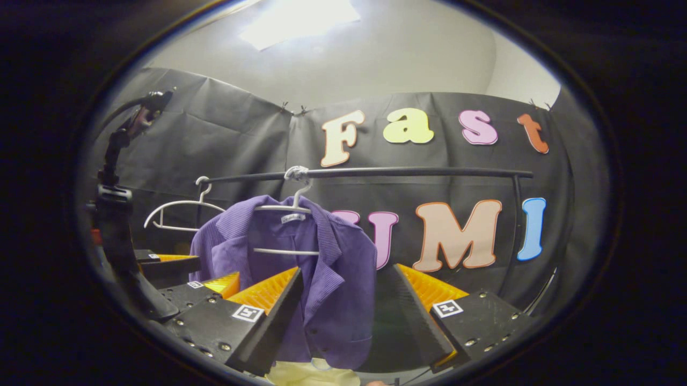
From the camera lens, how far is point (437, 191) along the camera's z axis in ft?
1.93

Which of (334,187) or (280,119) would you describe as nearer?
(334,187)

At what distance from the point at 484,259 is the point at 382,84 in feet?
4.27

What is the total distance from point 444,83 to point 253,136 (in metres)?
1.31

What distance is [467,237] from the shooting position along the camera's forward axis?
482mm

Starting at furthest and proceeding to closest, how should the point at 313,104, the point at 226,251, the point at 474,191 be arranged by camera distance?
the point at 313,104 → the point at 474,191 → the point at 226,251

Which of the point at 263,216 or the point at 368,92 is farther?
the point at 368,92

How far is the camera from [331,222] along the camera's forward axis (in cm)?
35.8

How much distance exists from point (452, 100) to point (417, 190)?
27.71 inches

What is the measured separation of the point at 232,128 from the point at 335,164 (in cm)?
64.3

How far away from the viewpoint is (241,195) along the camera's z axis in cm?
70.8

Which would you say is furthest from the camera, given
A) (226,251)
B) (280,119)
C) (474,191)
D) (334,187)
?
(280,119)

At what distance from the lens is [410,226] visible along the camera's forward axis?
0.59 metres

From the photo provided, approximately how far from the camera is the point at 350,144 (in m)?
0.88

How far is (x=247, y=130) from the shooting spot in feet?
2.72

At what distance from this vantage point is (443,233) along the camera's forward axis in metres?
0.52

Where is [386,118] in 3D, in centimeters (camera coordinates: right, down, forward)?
(22.8, -49.4, 84.3)

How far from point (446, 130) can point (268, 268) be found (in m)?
0.90

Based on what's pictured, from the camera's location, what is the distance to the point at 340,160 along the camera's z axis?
34.40 inches

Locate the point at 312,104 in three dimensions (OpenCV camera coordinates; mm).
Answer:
(-282, -895, 1251)

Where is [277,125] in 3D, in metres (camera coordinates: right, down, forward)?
(-0.482, -0.580, 1.064)

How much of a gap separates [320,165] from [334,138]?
0.672 ft
